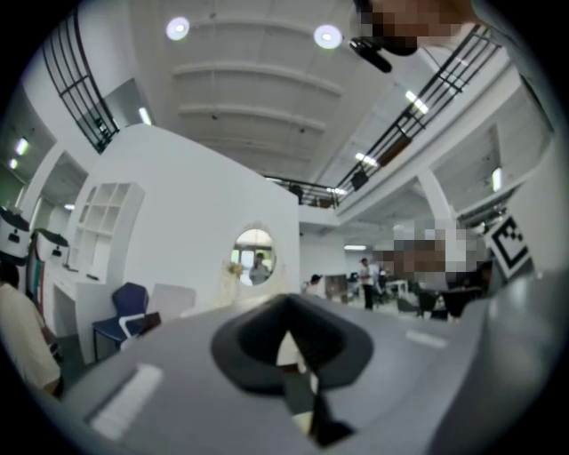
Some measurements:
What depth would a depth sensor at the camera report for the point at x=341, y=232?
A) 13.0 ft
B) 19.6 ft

A

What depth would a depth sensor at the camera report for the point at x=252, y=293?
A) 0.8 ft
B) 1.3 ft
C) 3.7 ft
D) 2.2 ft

C

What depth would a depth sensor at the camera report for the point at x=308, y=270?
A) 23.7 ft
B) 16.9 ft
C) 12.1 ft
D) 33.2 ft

C

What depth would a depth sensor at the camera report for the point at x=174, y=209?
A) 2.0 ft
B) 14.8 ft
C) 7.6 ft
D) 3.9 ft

D

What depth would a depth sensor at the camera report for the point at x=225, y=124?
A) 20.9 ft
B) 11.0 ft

B

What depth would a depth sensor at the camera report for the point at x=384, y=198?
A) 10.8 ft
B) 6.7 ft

B

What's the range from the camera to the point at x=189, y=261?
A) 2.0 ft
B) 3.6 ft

B

